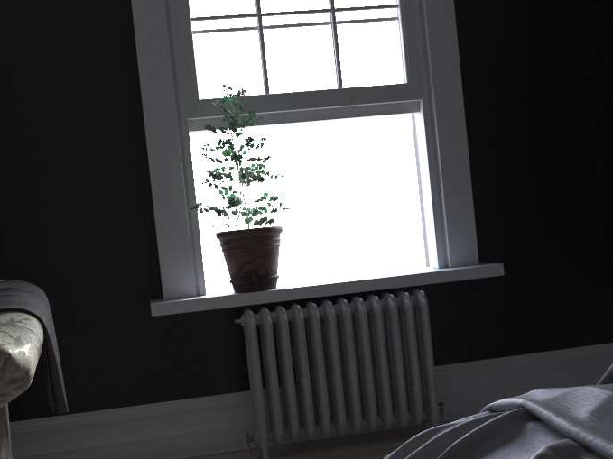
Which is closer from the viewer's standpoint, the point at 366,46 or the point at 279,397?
the point at 279,397

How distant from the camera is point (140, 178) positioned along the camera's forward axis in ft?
14.7

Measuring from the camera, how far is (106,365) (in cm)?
442

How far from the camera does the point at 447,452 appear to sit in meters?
1.97

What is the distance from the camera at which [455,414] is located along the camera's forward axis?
15.7 ft

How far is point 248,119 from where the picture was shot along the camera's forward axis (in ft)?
14.6

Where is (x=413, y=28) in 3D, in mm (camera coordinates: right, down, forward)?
(616, -1161, 4715)

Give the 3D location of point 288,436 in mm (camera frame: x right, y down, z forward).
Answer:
(-98, 1125, 4320)

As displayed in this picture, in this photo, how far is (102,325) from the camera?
4.42 meters

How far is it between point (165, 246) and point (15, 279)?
0.85 meters

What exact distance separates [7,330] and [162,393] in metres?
1.72

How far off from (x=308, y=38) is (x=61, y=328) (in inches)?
84.8

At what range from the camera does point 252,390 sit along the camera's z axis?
4.39 m

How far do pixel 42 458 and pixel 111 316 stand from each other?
2.85ft

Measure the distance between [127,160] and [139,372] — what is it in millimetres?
1201

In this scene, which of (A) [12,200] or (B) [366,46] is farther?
(B) [366,46]

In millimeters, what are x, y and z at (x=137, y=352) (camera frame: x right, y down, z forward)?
(-955, 694, 4459)

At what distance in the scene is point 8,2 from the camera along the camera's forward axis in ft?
14.3

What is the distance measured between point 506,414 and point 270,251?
2.41 metres

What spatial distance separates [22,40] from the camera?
4368 mm

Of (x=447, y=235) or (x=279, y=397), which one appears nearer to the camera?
(x=279, y=397)
